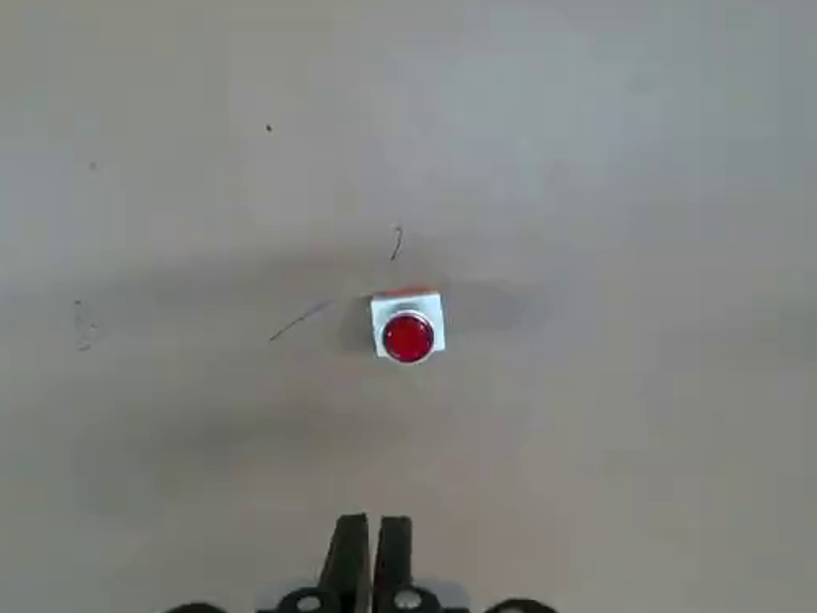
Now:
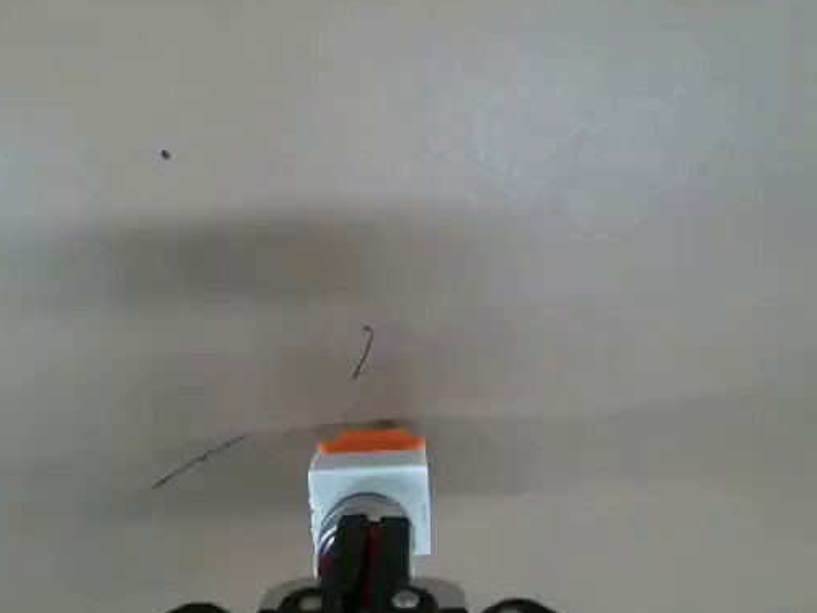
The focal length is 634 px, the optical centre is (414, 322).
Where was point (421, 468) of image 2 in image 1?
[436, 298]
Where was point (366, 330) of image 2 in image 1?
[397, 229]
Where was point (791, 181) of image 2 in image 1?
[656, 116]
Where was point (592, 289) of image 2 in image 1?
[537, 193]
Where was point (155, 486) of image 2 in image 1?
[270, 340]
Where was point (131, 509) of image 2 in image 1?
[255, 356]
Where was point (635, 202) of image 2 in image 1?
[558, 136]
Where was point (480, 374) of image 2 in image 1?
[470, 252]
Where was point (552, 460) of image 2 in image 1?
[520, 306]
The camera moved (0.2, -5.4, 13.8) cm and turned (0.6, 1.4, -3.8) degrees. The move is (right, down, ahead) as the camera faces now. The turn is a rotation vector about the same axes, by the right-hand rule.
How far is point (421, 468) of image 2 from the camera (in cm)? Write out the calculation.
Same point in image 1: (436, 298)
Lens distortion: small
With the camera's turn undone = (436, 298) rotated by (-0.6, -1.4, 3.8) degrees = (422, 306)
Shift in y = 306 - 468 = -162 px
Pixels from centre = 306 - 322 = -16 px
Depth = (focal length * move down - pixels from centre * move ahead) / shift = (634 * (-5.4) - (-16) * 13.8) / (-162) = (-3423.6 - (-220.8)) / (-162) = -3202.8 / (-162) = 19.8 cm
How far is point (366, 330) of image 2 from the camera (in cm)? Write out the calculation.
Same point in image 1: (397, 229)
Lens distortion: small
With the camera's turn undone = (397, 229) rotated by (-0.6, -1.4, 3.8) degrees = (388, 234)
Shift in y = 234 - 330 = -96 px
Pixels from centre = 234 - 322 = -88 px
Depth = (focal length * move down - pixels from centre * move ahead) / shift = (634 * (-5.4) - (-88) * 13.8) / (-96) = (-3423.6 - (-1214.4)) / (-96) = -2209.2 / (-96) = 23.0 cm
